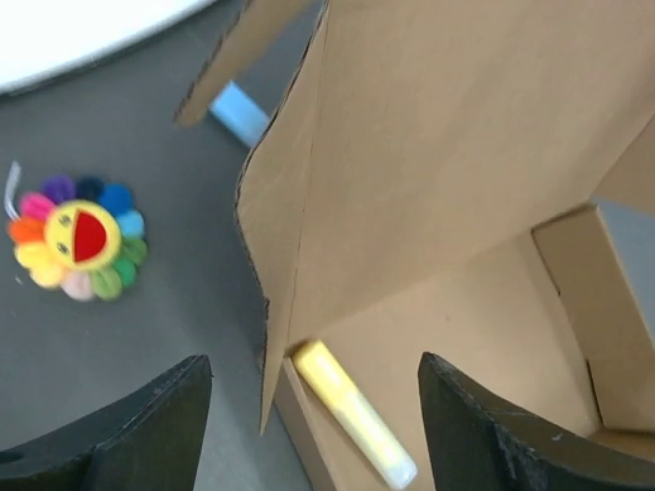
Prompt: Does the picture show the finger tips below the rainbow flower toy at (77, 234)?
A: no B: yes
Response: B

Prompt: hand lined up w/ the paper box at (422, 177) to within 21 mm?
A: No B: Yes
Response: A

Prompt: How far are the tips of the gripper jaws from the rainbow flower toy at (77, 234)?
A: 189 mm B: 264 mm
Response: A

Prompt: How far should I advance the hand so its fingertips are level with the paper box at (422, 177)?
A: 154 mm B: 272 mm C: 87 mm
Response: C

